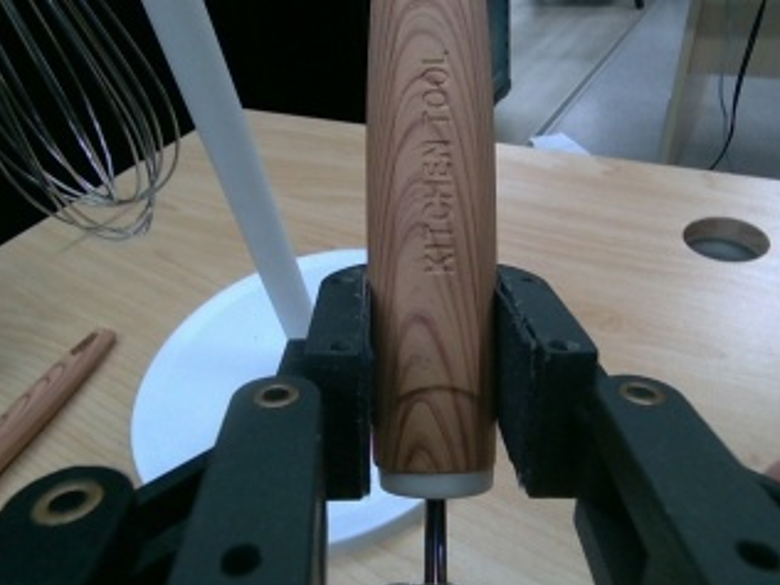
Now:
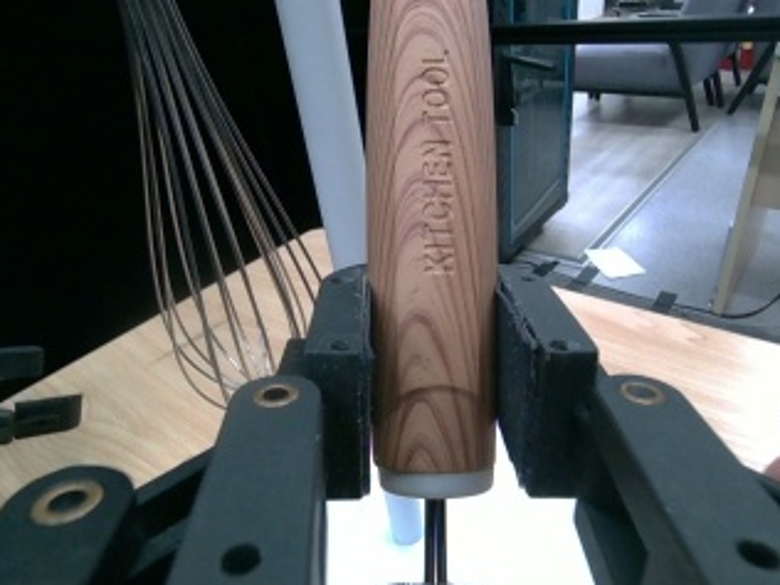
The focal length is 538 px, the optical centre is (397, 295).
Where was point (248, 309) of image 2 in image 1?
[152, 193]
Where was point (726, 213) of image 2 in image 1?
[666, 90]
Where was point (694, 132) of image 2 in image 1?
[638, 8]
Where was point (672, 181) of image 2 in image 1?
[616, 61]
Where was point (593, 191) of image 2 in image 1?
[537, 77]
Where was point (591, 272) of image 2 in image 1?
hidden
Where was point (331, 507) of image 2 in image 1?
[242, 355]
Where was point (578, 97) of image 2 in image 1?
out of view
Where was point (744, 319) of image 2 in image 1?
hidden
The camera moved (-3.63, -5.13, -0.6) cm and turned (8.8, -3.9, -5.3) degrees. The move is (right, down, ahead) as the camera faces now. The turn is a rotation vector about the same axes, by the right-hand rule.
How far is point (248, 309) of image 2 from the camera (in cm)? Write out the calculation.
In image 1: (152, 193)
Lens distortion: small
Without the rotation = (152, 193) rotated by (-8.8, 3.9, 5.3) degrees = (205, 259)
Disparity in y = 259 - 309 = -50 px
Pixels from centre = 259 - 295 = -36 px
Depth = (focal length * move down - pixels from centre * move ahead) / disparity = (538 * (-5.13) - (-36) * (-0.6)) / (-50) = (-2759.94 - 21.6) / (-50) = -2781.54 / (-50) = 55.6 cm
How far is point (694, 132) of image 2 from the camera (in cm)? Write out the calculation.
In image 1: (638, 8)
Lens distortion: small
Without the rotation = (638, 8) rotated by (-8.8, 3.9, 5.3) degrees = (688, 123)
Disparity in y = 123 - 132 = -9 px, too small to triangulate
Depth by eye ≈ 287.7 cm
